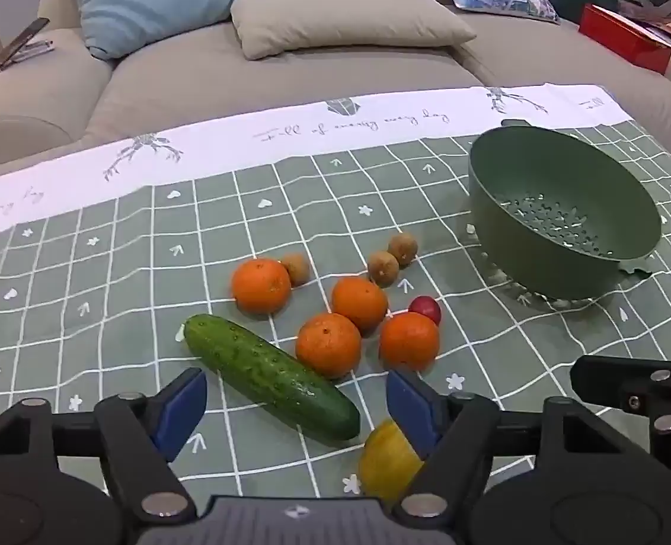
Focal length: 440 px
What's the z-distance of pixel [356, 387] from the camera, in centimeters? 31
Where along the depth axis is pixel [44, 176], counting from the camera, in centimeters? 51
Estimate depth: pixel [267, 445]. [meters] 0.28
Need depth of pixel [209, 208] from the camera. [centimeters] 45
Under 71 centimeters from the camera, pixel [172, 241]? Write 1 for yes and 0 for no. 1
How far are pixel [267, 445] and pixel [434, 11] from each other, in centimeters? 83
